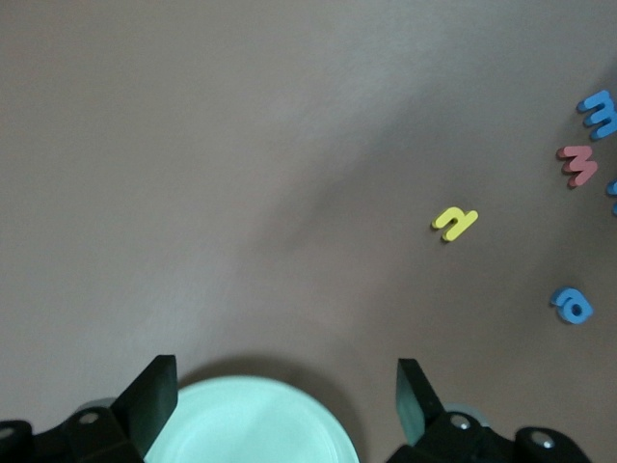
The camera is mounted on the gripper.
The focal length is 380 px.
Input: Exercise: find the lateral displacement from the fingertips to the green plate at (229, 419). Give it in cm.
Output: 5.8 centimetres left.
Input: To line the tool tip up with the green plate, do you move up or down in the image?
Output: Down.
